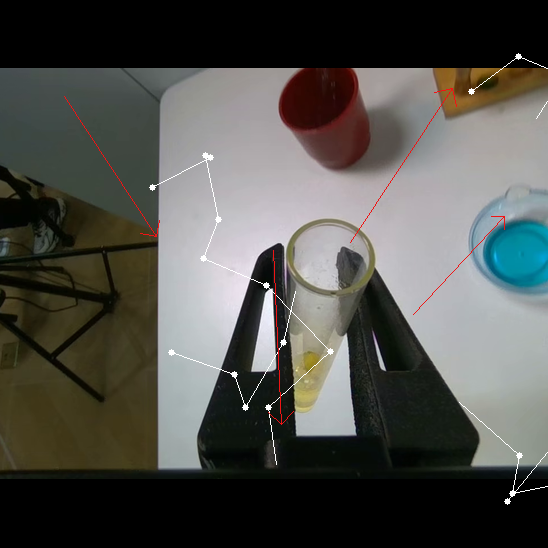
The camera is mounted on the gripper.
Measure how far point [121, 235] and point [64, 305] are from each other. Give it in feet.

1.5

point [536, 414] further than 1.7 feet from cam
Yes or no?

No

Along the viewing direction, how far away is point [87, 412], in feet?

5.2

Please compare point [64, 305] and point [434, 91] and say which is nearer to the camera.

point [434, 91]

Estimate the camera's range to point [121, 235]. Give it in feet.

5.7

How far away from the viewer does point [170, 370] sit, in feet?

1.6

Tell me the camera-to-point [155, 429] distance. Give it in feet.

4.6

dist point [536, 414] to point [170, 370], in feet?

1.3

